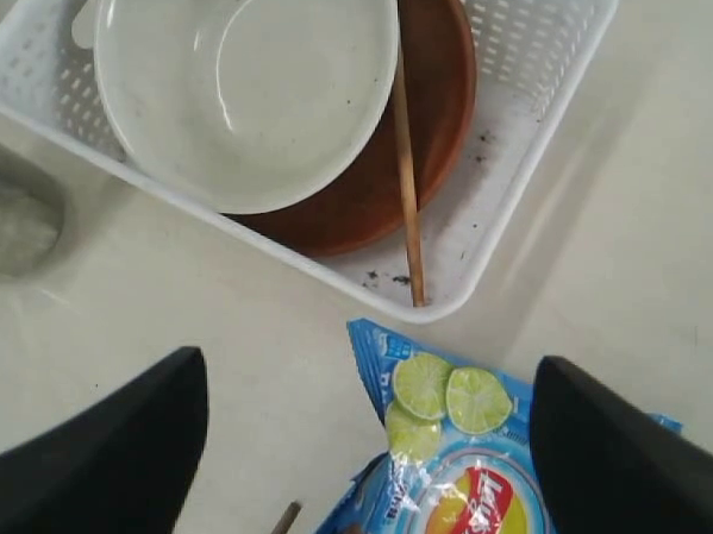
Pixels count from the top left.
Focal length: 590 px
Estimate the camera's range to the point at (70, 446).
(1) 3 cm
(2) 8 cm
(3) 5 cm

(2)

Estimate the camera's range to the point at (589, 145).
(1) 28 cm
(2) 14 cm

(1)

Estimate the camera's range to the point at (418, 326).
(1) 49 cm
(2) 27 cm

(2)

